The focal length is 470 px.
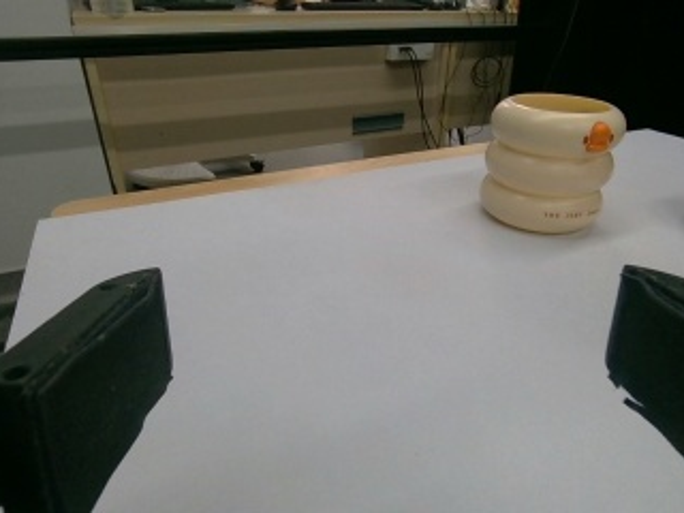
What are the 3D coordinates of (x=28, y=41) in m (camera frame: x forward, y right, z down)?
(0.902, -0.617, -0.424)

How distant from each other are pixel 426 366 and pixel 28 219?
142.6 centimetres

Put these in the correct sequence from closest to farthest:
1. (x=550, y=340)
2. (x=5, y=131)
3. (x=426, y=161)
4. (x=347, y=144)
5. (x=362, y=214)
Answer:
(x=550, y=340), (x=362, y=214), (x=426, y=161), (x=5, y=131), (x=347, y=144)

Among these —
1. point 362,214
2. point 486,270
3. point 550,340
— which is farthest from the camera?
point 362,214

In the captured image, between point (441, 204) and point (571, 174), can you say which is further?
point (441, 204)

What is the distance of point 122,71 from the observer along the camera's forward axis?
126.7 centimetres

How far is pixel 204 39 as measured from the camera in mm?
1040

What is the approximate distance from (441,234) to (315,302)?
0.469 ft

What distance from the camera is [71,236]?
38.0cm

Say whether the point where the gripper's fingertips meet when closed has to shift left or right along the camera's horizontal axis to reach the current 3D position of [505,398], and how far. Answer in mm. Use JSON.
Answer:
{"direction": "right", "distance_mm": 73}

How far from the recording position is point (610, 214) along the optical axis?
1.411 ft

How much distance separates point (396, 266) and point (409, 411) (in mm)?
140

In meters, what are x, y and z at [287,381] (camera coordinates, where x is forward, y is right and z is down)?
(0.242, -0.028, 0.065)

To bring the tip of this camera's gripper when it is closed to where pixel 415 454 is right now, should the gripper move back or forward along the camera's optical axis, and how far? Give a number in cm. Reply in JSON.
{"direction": "forward", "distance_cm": 9.1}

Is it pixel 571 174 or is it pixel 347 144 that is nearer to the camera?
pixel 571 174

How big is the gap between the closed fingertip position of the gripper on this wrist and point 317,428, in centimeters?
12.7

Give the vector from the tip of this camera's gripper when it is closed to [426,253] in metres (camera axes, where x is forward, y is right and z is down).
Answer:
(0.251, 0.057, -0.010)

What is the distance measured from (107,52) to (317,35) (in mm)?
481

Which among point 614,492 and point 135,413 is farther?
point 614,492

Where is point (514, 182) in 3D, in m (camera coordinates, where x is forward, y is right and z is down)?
(0.380, 0.141, -0.060)

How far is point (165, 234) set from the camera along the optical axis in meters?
0.385

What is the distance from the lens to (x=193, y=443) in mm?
207

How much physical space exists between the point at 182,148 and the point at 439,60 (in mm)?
942

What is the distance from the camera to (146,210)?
427 millimetres

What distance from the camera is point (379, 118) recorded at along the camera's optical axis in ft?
5.500

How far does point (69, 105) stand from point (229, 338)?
1250 millimetres

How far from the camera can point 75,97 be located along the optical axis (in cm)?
122.7
